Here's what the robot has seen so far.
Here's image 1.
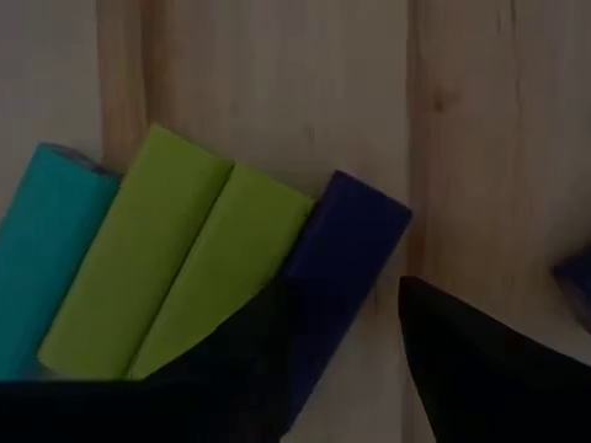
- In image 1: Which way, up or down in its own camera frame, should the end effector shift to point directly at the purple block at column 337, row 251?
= up
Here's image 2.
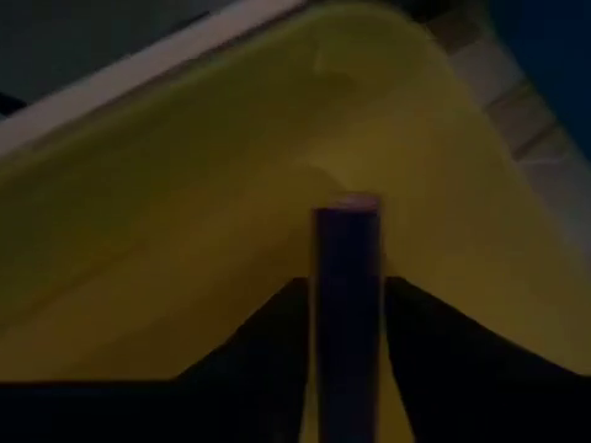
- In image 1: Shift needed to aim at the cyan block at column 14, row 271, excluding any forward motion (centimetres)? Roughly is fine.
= left 9 / up 1
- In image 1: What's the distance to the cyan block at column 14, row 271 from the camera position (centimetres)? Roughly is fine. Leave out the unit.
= 11
